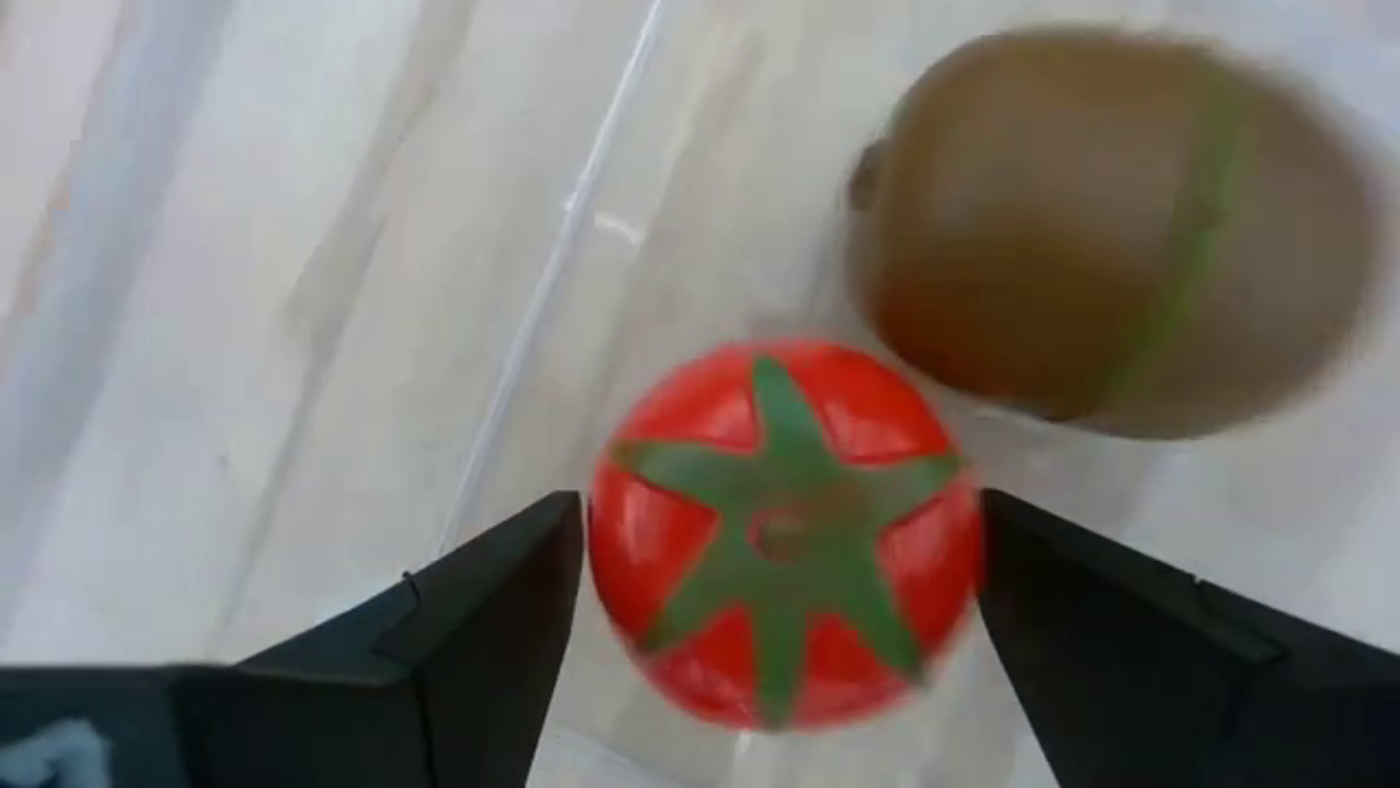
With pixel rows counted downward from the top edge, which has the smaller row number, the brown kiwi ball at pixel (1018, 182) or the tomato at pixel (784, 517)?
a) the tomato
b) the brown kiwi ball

b)

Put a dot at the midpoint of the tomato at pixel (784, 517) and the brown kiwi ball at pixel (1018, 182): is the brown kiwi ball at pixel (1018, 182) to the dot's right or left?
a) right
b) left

a)

